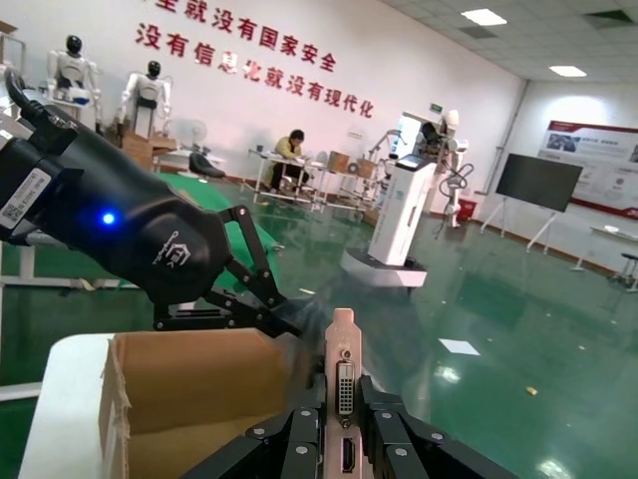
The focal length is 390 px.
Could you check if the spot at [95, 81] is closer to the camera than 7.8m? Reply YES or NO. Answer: YES
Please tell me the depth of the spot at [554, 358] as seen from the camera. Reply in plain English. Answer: It's about 2.96m away.
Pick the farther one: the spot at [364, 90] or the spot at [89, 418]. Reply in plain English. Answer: The spot at [364, 90] is the more distant one.
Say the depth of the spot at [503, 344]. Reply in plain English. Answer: Approximately 2.96m.
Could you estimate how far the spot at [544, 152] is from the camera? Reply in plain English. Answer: I'd say 6.72m.
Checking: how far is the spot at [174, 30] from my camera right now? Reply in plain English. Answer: Its depth is about 5.36m.
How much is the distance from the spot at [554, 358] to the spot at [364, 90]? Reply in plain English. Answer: Best guess: 5.24m.
